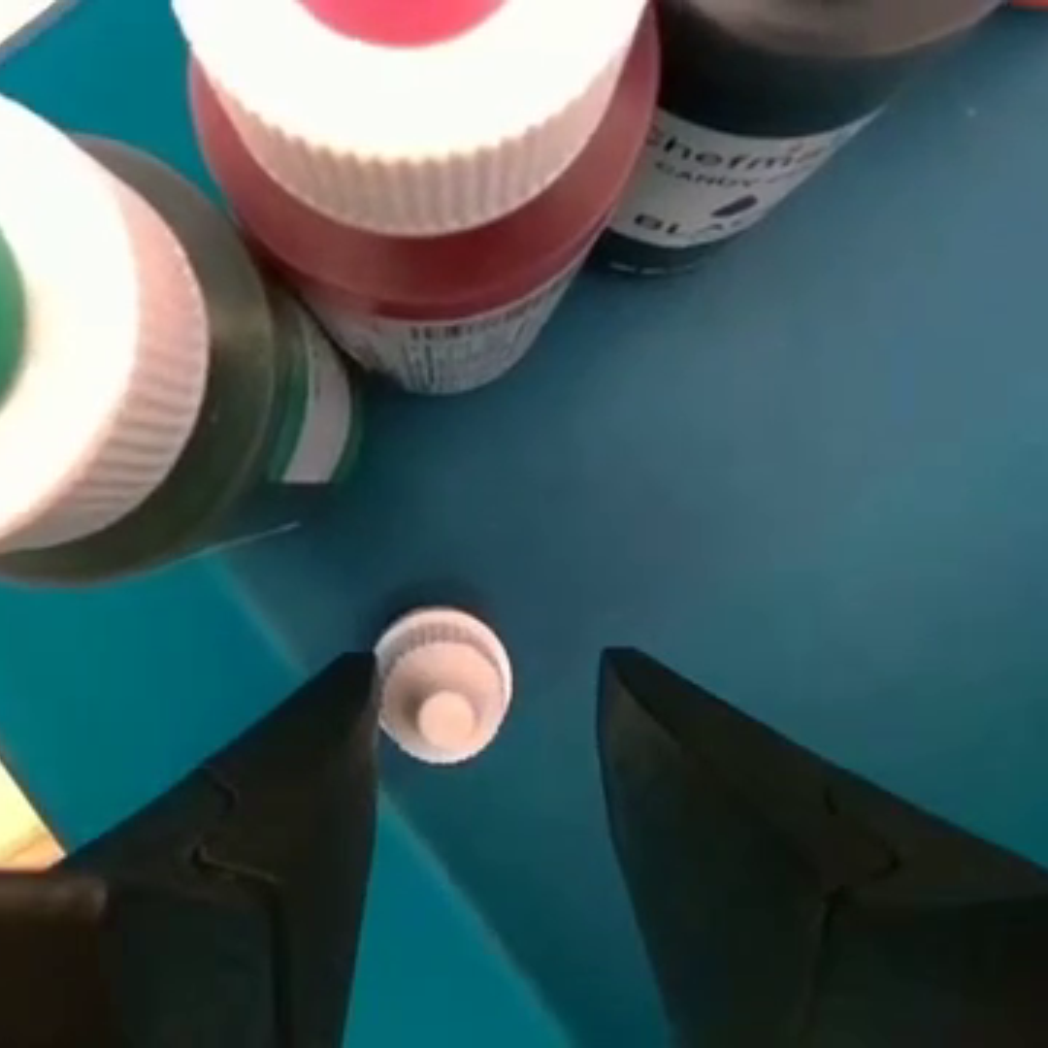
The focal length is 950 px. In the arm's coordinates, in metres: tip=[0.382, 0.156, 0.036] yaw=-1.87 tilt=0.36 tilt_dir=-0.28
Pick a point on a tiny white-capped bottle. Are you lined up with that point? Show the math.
Tiny white-capped bottle: at (441, 685)
Where the gripper would land: (486, 680)
Error right in the picture: about -0.006 m
Error up in the picture: about -0.001 m
Picture right, in the arm's axes = (cos(yaw), sin(yaw)) = (cos(-1.87), sin(-1.87)) = (-0.295, -0.956)
Picture up, in the arm's axes = (-sin(yaw), cos(yaw)) = (0.956, -0.295)
Move = error right * picture right + error up * picture up = -0.006 * (-0.295, -0.956) + (-0.001) * (0.956, -0.295) = (0.001, 0.006) m
Goal = tip + move = (0.382, 0.156) + (0.001, 0.006) = (0.383, 0.162) m
Distance to move = sqrt(0.001^2 + 0.006^2) = 0.006 m
Lined up (within 0.02 m)? 0.006 < 0.02, so yes
